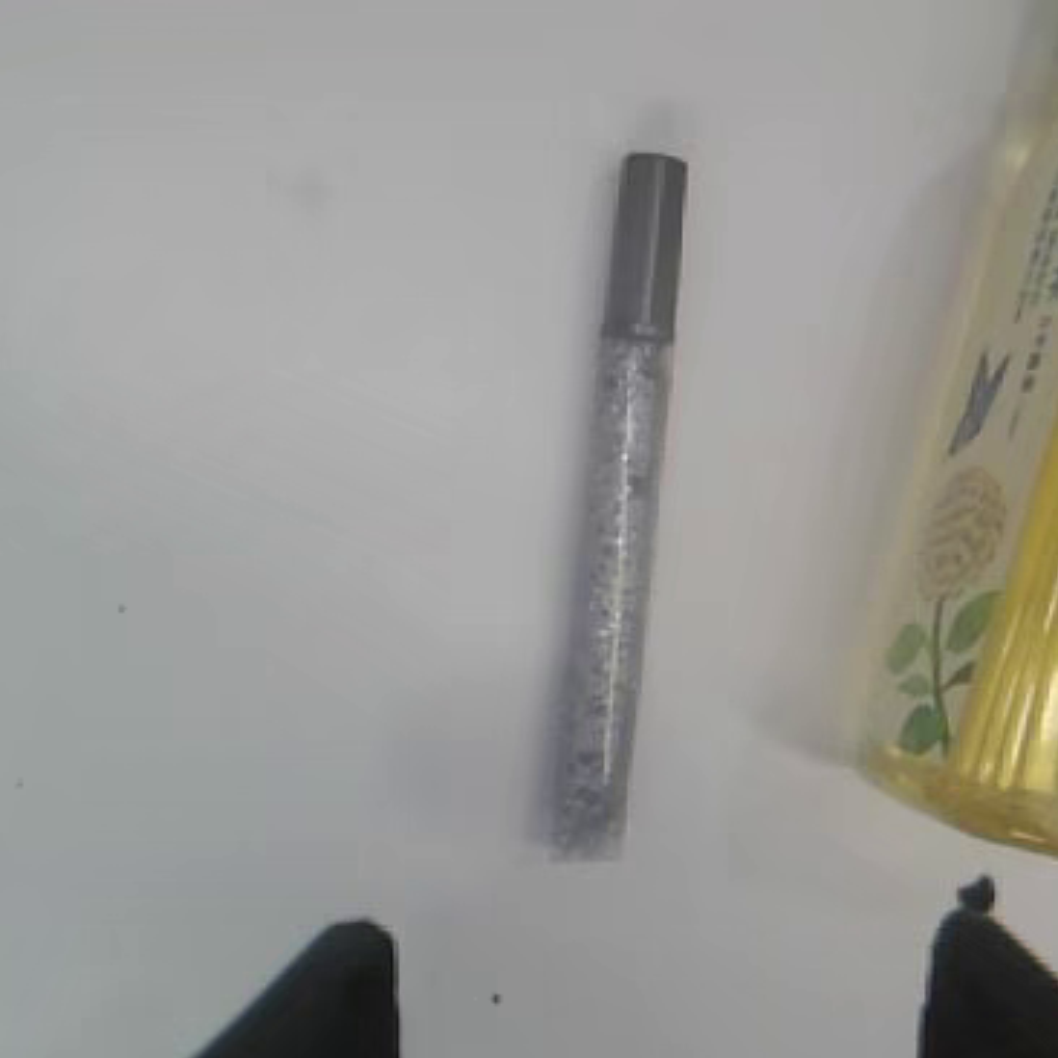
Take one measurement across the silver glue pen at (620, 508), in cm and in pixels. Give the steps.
True size ≈ 12.8 cm
Edges: (584, 860), (657, 153)
Size in pixels = √((657 − 584)² + (860 − 153)²) = 711 px
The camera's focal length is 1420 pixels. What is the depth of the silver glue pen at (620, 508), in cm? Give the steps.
Depth = focal length × true size / size in pixels = 1420 × 12.8 / 711 = 25.6 cm
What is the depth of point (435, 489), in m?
0.26
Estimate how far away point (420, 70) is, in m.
0.25
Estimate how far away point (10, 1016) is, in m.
0.25
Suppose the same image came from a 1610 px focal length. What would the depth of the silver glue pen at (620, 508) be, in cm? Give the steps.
Depth = focal length × true size / size in pixels = 1610 × 12.8 / 711 = 29.0 cm
